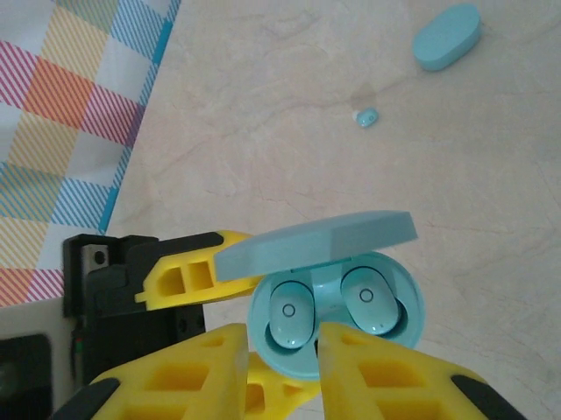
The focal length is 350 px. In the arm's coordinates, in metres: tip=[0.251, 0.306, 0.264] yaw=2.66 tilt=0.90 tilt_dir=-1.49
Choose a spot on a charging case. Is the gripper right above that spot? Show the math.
Charging case: at (336, 307)
Spot straight below the gripper: (313, 335)
Gap right in the image ~ 0.004 m
Gap up in the image ~ 0.008 m
Image right, in the arm's axes = (cos(yaw), sin(yaw)) = (cos(2.66), sin(2.66)) = (-0.886, 0.463)
Image up, in the arm's axes = (-sin(yaw), cos(yaw)) = (-0.463, -0.886)
Move = gap right * image right + gap up * image up = 0.004 * (-0.886, 0.463) + 0.008 * (-0.463, -0.886) = (-0.007, -0.005) m
Goal = tip + move = (0.251, 0.306) + (-0.007, -0.005) = (0.244, 0.301) m
Distance to move = sqrt((-0.007)**2 + (-0.005)**2) = 0.009 m
Lined up (within 0.02 m)? 0.009 < 0.02, so yes
